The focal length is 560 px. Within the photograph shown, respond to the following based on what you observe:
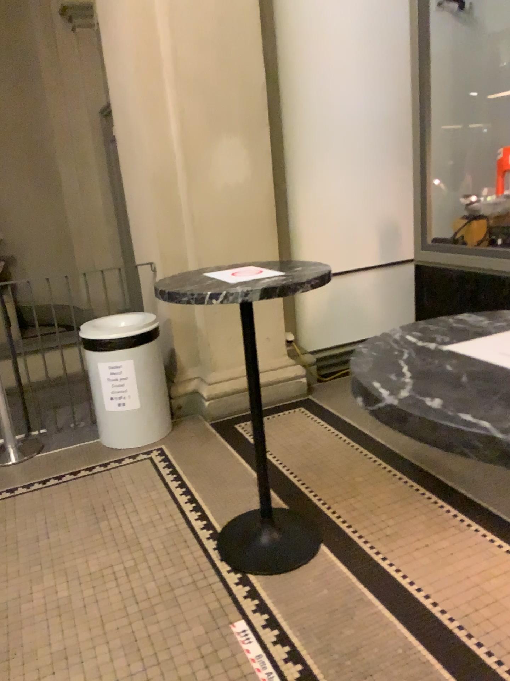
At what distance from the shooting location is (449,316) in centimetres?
117

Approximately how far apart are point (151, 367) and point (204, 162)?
49.1 inches

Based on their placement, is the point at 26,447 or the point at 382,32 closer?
the point at 26,447

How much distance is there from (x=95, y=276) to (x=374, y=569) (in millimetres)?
2450

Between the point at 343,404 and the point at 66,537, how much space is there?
1857 mm

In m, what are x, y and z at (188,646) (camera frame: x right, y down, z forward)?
(-0.21, 1.01, 1.80)

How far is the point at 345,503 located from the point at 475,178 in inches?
122

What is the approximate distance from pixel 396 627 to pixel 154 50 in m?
3.05

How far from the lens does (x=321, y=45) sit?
3740mm

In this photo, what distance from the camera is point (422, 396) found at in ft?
2.57

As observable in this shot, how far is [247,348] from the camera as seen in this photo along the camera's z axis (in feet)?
7.59

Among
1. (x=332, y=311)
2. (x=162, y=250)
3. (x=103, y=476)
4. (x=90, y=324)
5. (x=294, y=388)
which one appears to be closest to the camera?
(x=103, y=476)

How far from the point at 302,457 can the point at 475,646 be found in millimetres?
1374

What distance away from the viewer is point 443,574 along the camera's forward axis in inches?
79.6

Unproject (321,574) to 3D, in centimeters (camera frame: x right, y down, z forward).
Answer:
(25, 90, 208)

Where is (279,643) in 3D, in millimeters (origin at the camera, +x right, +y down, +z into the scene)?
(80, 990, 1782)

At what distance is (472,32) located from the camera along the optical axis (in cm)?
428

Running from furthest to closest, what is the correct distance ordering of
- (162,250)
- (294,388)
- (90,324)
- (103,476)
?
(294,388) → (162,250) → (90,324) → (103,476)

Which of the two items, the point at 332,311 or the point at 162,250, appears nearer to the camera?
the point at 162,250

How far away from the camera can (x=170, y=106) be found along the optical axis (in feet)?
10.4

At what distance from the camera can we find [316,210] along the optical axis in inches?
156

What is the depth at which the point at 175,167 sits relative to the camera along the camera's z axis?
10.7ft

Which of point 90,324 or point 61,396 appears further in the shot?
point 61,396
